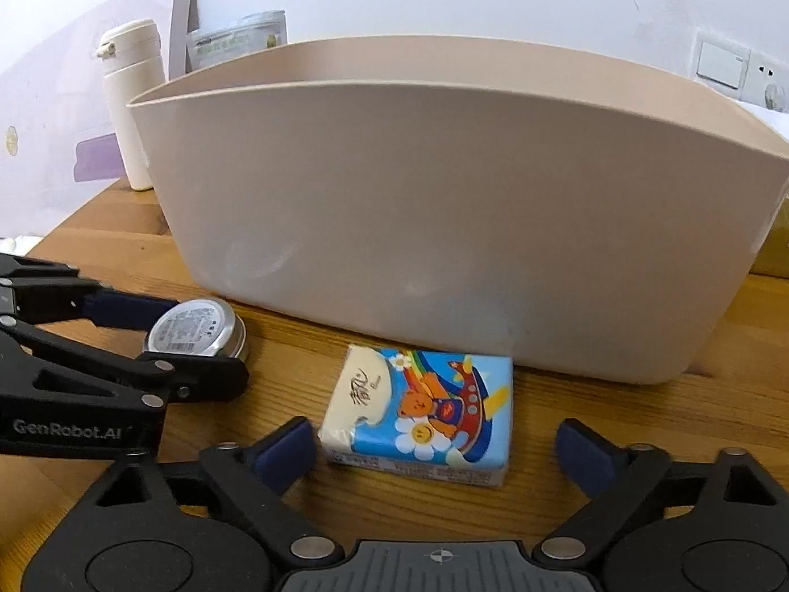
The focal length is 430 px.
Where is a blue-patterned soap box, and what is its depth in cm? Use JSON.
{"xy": [411, 412], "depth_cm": 14.0}
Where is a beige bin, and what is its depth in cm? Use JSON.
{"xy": [547, 207], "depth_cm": 11.3}
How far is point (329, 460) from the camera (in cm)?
14.6
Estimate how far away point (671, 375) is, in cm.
16.2
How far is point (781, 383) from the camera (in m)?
0.174
